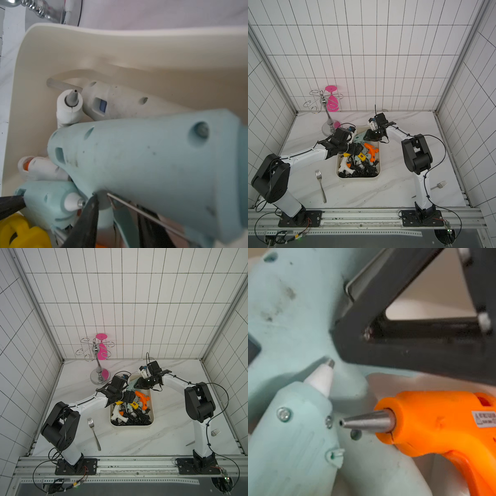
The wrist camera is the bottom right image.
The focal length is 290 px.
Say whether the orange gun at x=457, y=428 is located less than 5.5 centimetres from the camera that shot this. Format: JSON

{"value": false}

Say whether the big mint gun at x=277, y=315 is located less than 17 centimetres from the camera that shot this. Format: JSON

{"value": true}

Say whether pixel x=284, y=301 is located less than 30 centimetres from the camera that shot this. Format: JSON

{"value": true}

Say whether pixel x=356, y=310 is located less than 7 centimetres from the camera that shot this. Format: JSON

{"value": false}

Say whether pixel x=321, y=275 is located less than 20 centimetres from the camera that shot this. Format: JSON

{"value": true}

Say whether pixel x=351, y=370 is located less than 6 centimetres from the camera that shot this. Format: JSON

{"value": false}

